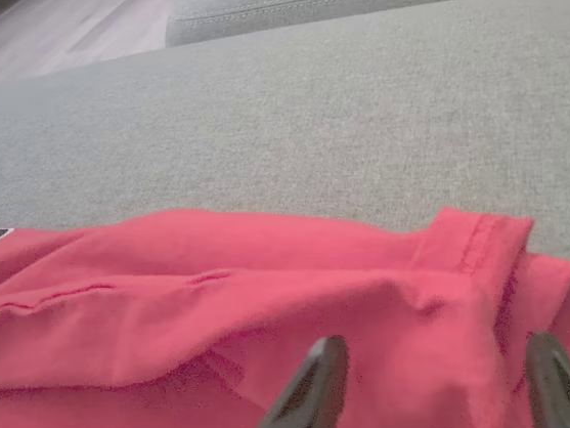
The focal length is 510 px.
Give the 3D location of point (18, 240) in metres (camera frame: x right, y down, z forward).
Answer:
(-0.095, 0.011, 0.217)

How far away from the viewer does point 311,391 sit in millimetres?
89

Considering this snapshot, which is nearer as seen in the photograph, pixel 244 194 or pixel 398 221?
pixel 398 221

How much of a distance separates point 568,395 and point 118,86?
14.62 inches

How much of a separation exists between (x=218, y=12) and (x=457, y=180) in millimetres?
487

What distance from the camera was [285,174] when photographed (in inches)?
9.07

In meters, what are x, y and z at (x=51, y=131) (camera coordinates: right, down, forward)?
(-0.136, -0.046, 0.365)

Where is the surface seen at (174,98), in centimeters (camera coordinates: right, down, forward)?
(-6.0, -6.4, 33.7)

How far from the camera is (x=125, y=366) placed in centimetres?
14.5

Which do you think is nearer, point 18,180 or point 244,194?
point 244,194

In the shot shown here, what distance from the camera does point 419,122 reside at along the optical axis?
22.4 cm

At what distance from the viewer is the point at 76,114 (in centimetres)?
37.4

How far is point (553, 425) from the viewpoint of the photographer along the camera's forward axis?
7.0cm

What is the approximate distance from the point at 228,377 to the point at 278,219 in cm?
5.3

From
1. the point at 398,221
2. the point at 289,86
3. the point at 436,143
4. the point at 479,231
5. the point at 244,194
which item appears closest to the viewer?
the point at 479,231

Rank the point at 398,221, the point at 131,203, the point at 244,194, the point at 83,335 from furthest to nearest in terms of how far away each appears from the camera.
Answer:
the point at 131,203 > the point at 244,194 > the point at 398,221 > the point at 83,335

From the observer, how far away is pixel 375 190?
7.88 inches

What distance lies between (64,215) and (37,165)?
7.2 centimetres

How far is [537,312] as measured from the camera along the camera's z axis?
0.110 metres

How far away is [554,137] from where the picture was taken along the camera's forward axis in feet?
0.607

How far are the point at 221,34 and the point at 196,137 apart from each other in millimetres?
359

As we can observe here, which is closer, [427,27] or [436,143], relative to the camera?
[436,143]

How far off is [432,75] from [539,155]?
0.290 ft
